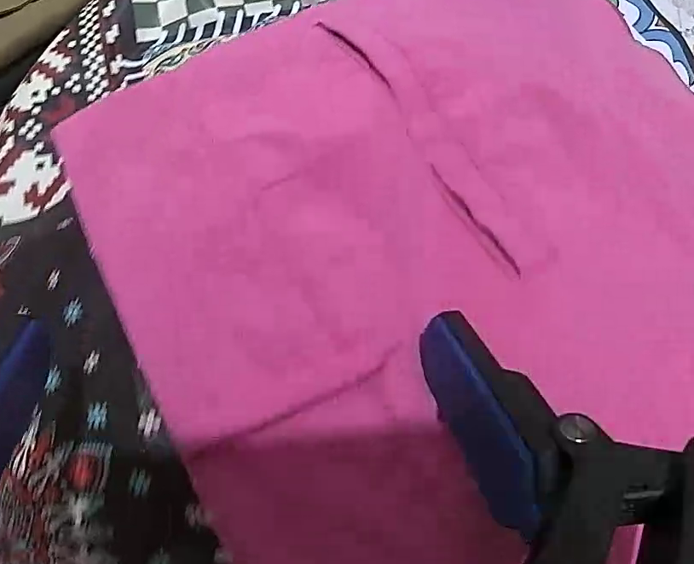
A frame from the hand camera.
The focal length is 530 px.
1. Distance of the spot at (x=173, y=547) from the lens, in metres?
0.113 m.
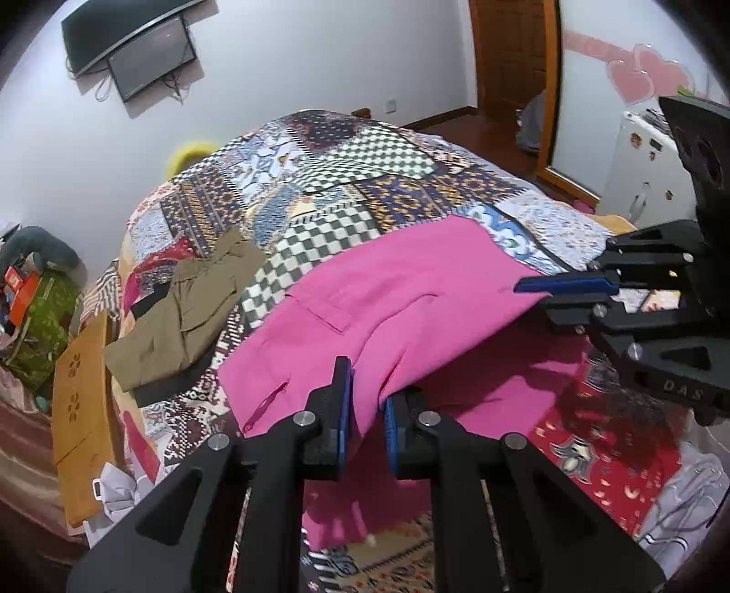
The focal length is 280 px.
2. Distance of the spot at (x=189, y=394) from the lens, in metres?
0.316 m.
